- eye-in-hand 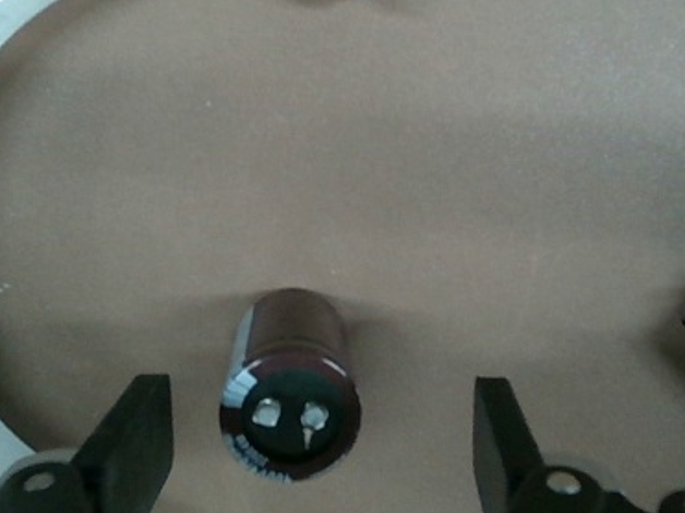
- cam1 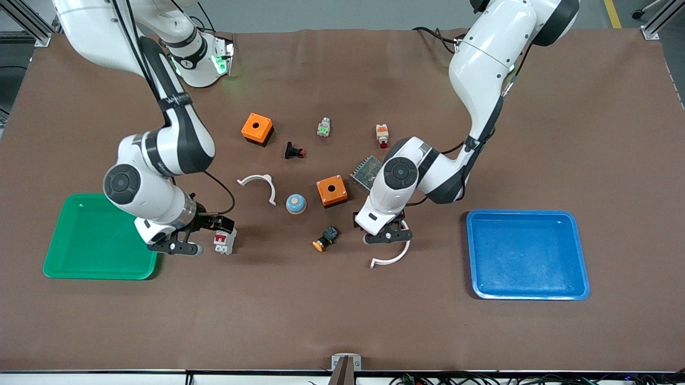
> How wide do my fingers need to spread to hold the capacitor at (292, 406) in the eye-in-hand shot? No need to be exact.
3 cm.
